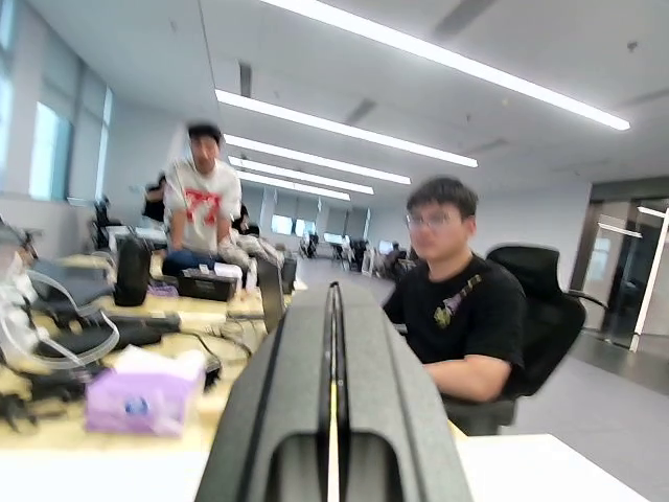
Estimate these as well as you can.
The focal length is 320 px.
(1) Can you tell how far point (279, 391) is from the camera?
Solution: Maybe 6.0 centimeters.
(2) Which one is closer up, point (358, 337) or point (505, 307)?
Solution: Point (358, 337) is nearer the lens.
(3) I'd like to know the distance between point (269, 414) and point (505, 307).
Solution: ~87.5 centimeters
